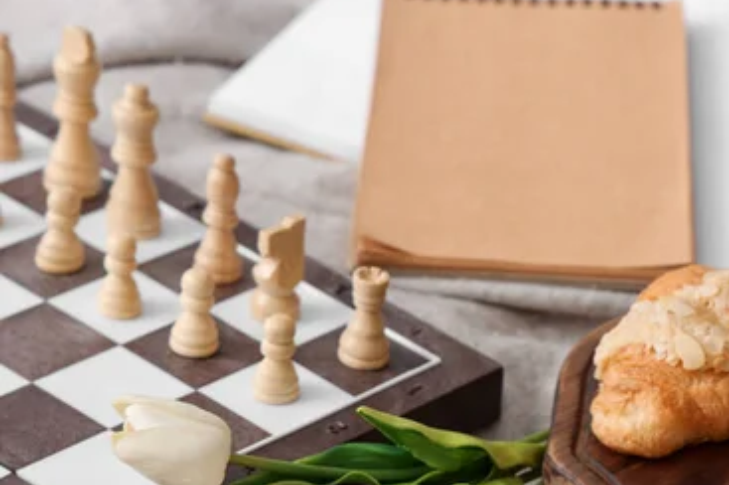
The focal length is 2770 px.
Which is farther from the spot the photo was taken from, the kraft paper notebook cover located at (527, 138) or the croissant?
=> The kraft paper notebook cover
